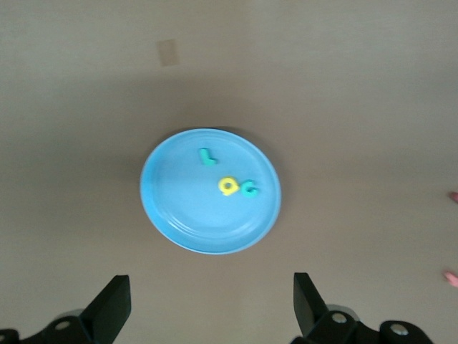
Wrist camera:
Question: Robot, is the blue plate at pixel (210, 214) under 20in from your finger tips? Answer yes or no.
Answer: Yes.

